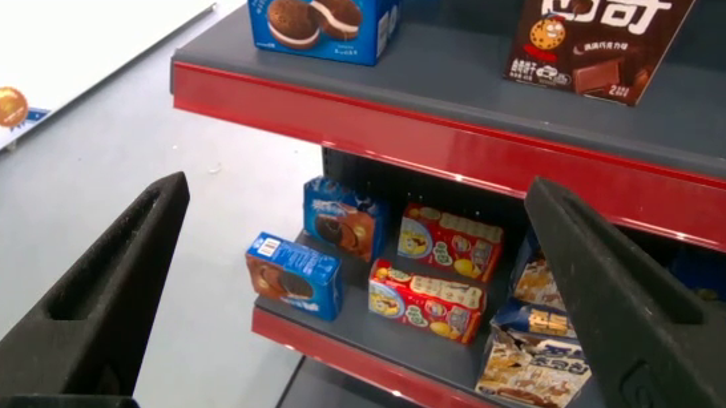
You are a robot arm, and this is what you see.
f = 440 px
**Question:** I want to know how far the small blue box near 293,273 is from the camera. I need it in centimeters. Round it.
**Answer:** 59

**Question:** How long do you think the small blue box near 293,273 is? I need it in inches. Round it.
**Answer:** 5

